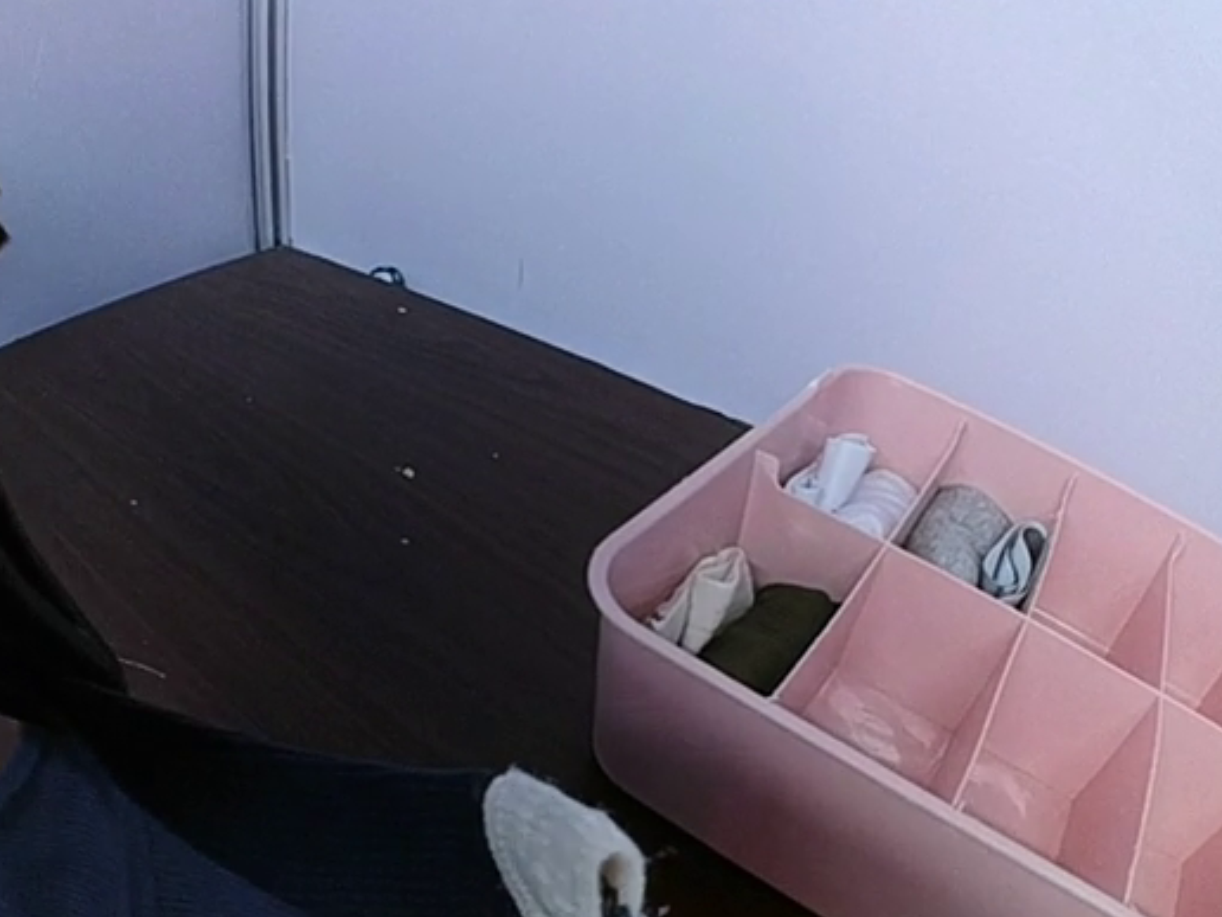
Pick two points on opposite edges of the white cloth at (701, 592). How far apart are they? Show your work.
Actual size ≈ 2.2 cm
Edges: (684, 578), (732, 619)
Size in the image = sqrt((732 - 684)^2 + (619 - 578)^2) = 63 px
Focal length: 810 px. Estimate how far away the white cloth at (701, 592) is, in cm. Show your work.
Distance = focal length * actual size / size in the image = 810 * 2.2 / 63 = 28.3 cm
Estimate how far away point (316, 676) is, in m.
0.290
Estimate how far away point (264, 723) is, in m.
0.269
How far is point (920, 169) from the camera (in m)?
0.353
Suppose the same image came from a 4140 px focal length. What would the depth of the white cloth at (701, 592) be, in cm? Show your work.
Distance = focal length * actual size / size in the image = 4140 * 2.2 / 63 = 144.6 cm
